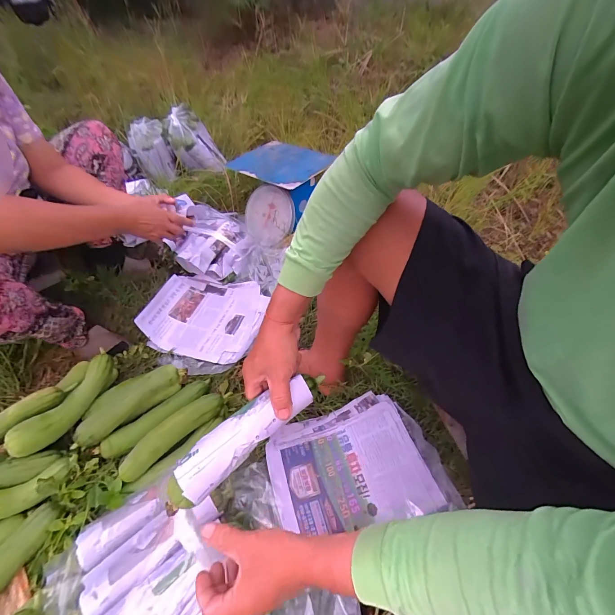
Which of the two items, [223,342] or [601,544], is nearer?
[601,544]

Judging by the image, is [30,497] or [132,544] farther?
[30,497]

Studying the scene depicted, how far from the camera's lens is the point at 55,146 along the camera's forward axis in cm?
82.2

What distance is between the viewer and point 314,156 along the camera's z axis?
3.273 feet

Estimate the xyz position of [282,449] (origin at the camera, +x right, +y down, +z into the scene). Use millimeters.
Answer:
(-50, 290, 634)

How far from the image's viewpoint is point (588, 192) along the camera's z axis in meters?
0.21

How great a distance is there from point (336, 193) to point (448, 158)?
0.13m

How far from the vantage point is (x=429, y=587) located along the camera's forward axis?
0.914 ft

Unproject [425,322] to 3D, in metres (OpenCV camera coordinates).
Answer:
(0.181, 0.023, 0.479)

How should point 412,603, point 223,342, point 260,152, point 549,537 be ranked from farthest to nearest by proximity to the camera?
point 260,152 > point 223,342 > point 412,603 > point 549,537

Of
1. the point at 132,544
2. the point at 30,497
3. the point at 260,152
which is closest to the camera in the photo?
the point at 132,544

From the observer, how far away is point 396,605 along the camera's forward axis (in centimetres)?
28.6

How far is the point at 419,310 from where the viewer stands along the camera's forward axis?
1.574ft

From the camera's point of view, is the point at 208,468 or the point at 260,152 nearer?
the point at 208,468

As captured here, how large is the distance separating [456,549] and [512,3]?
42.4 cm

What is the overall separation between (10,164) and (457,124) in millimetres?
880

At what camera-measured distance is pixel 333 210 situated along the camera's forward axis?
37.4 cm

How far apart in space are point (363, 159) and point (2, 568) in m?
0.84

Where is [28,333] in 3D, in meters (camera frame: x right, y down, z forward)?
(-0.560, 0.053, 0.623)

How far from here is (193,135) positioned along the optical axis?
126.7 cm

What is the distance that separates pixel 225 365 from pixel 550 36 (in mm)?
741

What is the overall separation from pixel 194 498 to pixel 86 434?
37.4 cm

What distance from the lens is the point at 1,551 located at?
0.52 metres
